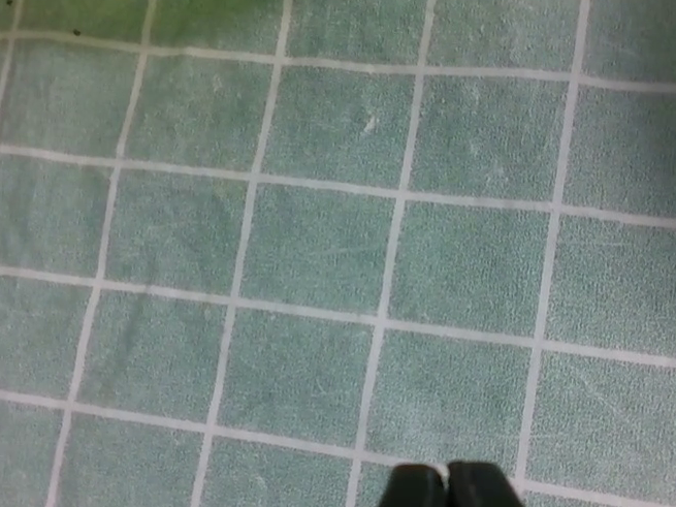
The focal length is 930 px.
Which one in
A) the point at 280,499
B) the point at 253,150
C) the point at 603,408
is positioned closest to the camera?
the point at 603,408

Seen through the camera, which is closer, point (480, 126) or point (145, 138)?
point (480, 126)

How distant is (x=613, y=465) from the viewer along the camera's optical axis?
25.7 cm

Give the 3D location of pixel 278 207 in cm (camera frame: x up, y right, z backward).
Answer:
(1.5, -1.9, -30.2)

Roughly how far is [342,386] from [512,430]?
0.054m

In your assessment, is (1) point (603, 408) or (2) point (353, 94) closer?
(1) point (603, 408)

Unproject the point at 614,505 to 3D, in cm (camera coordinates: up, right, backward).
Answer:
(-7.0, 7.7, -25.4)

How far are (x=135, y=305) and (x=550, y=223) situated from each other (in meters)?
0.136

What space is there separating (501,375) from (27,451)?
0.156 meters

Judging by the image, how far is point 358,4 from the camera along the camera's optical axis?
1.019 feet

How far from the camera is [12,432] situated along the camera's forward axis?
1.031 ft

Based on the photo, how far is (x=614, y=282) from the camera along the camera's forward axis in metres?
0.267

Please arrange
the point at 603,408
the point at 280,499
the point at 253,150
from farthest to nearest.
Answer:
the point at 253,150, the point at 280,499, the point at 603,408

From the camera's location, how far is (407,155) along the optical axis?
29.5 cm

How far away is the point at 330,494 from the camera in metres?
0.279

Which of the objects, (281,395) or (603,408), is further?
(281,395)

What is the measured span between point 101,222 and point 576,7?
169 mm

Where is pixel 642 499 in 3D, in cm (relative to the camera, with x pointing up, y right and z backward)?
(-6.8, 8.5, -25.3)

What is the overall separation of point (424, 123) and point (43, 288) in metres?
0.138

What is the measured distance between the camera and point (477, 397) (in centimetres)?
27.2

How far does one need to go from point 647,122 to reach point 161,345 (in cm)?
16.7

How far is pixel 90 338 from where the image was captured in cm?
31.3

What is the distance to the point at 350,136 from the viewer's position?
302 millimetres
